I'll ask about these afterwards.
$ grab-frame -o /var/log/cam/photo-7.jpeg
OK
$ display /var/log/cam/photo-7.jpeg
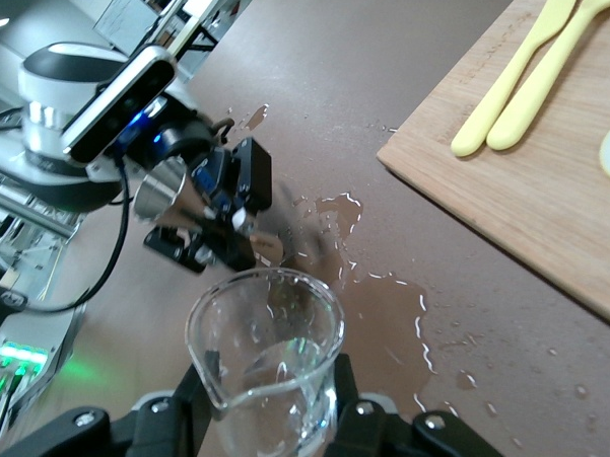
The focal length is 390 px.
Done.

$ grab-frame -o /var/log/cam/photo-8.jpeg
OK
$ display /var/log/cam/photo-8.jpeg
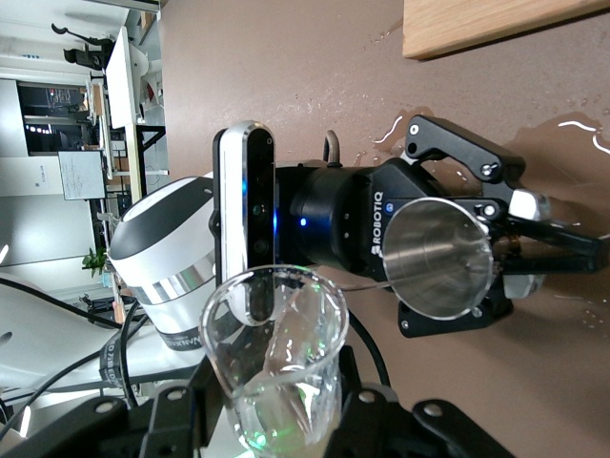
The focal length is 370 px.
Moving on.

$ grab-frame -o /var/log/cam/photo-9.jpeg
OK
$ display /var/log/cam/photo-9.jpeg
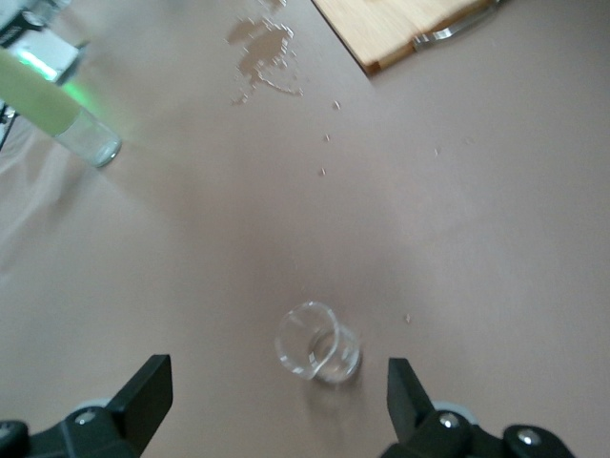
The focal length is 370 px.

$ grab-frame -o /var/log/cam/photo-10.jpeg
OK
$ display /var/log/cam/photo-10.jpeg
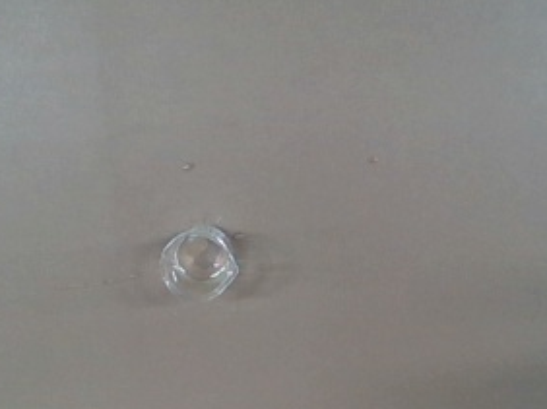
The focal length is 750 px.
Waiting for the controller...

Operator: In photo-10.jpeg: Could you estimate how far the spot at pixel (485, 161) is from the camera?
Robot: Somewhere near 55.4 centimetres.
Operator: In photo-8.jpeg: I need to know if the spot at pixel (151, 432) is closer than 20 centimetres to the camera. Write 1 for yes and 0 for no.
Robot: 1
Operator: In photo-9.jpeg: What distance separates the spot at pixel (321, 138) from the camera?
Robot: 43.9 centimetres from the camera.
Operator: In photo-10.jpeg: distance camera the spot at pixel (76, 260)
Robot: 56.0 centimetres.
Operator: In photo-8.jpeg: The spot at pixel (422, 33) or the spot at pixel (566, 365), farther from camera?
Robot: The spot at pixel (422, 33) sits farther back.
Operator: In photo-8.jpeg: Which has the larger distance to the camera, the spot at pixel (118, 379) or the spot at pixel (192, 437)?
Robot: It would be the spot at pixel (118, 379).
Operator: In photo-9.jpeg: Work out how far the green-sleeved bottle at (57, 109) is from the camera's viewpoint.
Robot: The camera is 56.8 centimetres from the green-sleeved bottle at (57, 109).
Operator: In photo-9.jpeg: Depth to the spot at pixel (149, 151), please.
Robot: 60.0 centimetres.
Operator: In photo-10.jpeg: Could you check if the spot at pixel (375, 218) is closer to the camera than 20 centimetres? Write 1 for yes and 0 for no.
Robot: 0
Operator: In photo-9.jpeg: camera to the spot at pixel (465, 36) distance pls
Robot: 41.9 centimetres or so.
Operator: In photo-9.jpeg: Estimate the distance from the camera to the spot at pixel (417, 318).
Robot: The spot at pixel (417, 318) sits about 28.8 centimetres away.
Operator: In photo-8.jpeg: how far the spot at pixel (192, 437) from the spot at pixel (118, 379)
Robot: Just about 28.7 centimetres.
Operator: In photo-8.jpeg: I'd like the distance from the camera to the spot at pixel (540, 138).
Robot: 22.9 centimetres from the camera.
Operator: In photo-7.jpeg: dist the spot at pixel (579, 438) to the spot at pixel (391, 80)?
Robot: It comes to 35.6 centimetres.
